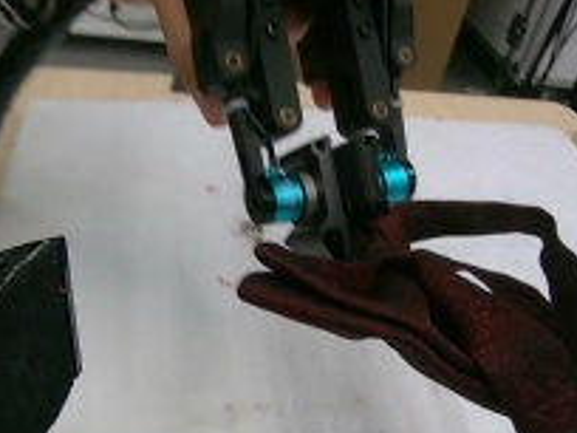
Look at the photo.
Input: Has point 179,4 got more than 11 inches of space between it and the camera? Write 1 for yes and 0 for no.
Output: 0
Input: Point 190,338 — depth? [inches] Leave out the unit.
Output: 13.5
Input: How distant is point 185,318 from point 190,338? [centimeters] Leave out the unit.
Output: 1.5
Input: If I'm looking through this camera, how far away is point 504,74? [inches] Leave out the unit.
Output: 88.9
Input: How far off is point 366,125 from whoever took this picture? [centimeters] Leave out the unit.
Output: 20.0
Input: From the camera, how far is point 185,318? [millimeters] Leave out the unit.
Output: 354
